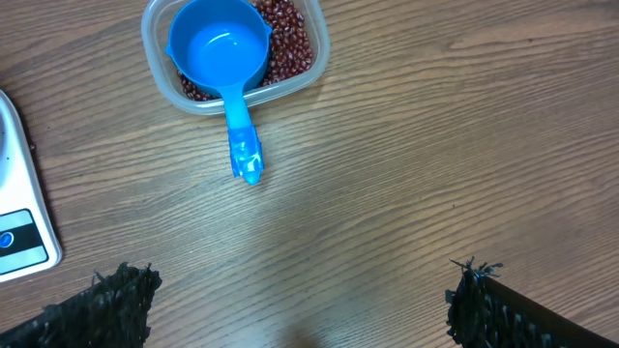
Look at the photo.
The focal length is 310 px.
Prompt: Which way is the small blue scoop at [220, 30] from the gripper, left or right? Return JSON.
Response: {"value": "left"}

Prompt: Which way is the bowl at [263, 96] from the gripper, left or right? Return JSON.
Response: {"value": "left"}

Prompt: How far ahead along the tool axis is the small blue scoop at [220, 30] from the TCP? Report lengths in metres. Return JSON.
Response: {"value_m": 0.277}

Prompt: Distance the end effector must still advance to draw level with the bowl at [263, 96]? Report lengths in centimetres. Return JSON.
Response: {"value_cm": 21.8}

